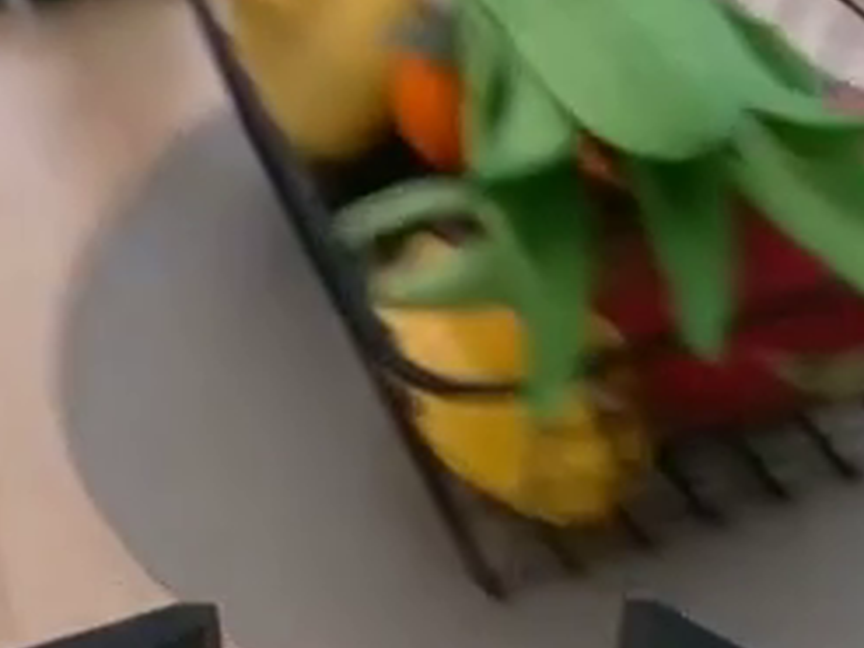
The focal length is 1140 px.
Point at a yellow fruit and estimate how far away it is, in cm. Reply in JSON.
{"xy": [327, 1], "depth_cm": 39.3}
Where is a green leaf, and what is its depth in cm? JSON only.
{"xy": [823, 194], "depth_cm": 25.2}
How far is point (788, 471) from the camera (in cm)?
38.1
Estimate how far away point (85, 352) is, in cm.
44.4
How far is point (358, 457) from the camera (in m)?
0.398
